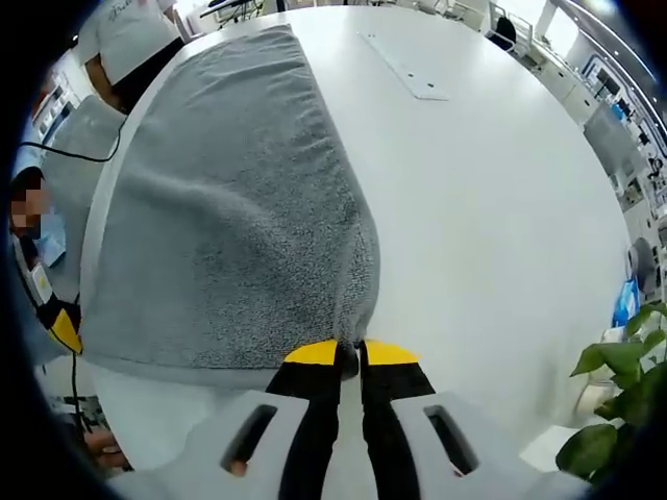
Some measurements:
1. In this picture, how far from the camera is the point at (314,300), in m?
approximately 0.133 m
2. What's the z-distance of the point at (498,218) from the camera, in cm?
approximately 17.7 cm
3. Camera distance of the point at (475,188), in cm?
approximately 18.7 cm
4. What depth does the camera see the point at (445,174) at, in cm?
approximately 19.1 cm
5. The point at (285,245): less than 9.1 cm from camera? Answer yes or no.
no
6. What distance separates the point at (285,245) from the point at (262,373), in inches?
approximately 3.5 in
